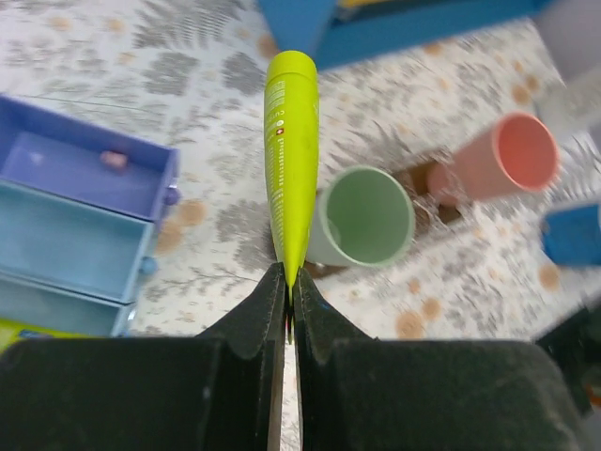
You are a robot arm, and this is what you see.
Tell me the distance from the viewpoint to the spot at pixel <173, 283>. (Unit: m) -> ~0.404 meters.
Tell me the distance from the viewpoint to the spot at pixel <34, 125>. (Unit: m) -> ~0.361 meters.
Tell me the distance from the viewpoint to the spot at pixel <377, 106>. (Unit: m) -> ~0.525 meters.
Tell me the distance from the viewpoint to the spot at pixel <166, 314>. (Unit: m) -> ~0.396 meters.
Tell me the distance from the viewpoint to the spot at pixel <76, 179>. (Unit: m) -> ~0.389 meters.
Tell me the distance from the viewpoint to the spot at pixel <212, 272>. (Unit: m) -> ~0.418 meters.
